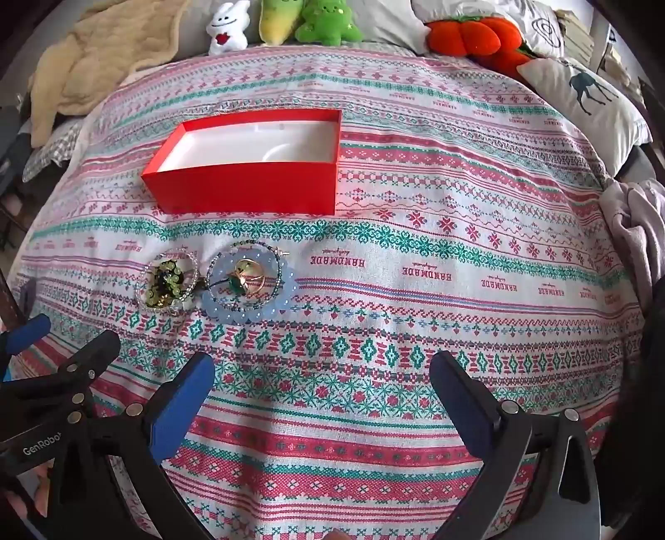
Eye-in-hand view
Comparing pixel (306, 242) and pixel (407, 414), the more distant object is pixel (306, 242).
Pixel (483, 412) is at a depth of 6.1 cm.
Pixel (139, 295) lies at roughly 18.1 cm from the camera.
